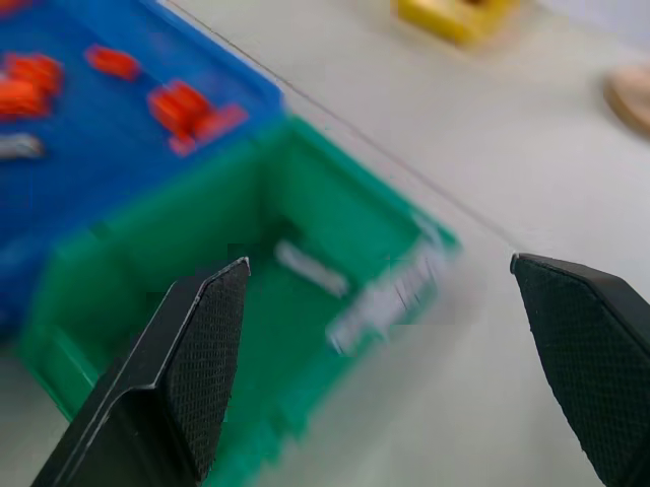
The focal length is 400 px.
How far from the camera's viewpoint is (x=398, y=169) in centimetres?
32.8

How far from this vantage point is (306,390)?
0.491 ft

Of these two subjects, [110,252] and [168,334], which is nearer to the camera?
[168,334]

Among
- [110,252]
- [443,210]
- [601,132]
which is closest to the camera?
[110,252]

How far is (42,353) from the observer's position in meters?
0.17

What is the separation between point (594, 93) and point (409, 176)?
28.0 centimetres

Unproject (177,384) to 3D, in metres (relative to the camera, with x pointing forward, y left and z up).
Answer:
(0.060, 0.022, -0.021)

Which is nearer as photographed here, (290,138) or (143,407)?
(143,407)

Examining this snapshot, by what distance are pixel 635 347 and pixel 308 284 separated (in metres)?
0.19

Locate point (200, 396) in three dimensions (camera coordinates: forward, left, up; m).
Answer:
(0.067, 0.021, -0.026)

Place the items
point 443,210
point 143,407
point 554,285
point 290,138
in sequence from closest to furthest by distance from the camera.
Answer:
point 143,407 → point 554,285 → point 290,138 → point 443,210

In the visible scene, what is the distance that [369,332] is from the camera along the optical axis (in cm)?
17.1

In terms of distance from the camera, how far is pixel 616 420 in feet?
0.21

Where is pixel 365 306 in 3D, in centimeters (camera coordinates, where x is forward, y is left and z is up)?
(17.5, -1.9, -2.8)

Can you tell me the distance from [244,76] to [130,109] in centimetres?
10.8

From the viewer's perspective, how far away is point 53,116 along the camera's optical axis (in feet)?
0.95

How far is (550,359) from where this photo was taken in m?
0.08

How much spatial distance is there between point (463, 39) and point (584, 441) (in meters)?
0.49

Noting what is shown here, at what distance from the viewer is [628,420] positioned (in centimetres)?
6.2

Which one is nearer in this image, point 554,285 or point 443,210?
point 554,285

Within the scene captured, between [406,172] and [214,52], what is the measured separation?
17.0 centimetres

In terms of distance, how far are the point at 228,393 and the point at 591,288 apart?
0.07m

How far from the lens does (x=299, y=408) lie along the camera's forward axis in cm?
14.7
